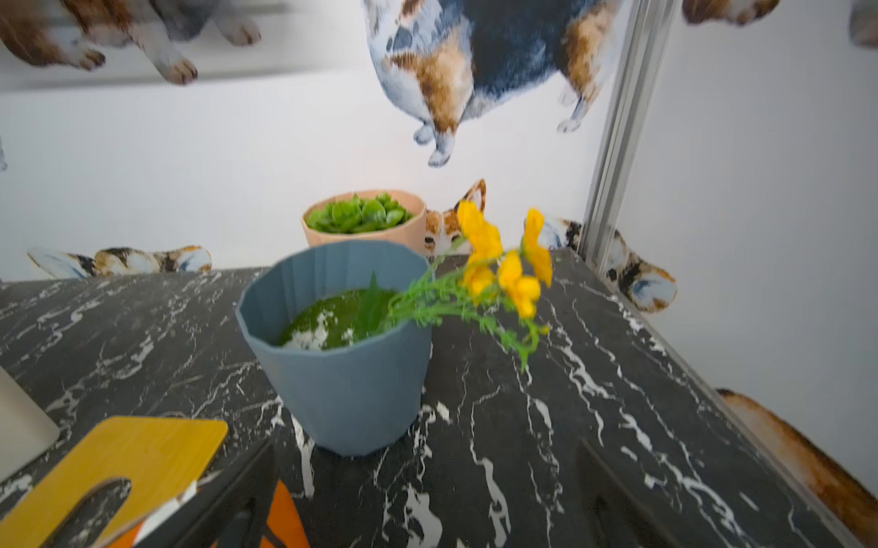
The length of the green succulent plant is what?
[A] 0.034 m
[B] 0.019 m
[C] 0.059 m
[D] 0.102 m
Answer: D
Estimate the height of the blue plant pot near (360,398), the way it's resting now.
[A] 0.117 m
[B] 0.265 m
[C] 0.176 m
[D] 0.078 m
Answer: A
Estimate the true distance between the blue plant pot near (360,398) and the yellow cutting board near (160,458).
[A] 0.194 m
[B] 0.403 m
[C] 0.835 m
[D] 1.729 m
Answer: A
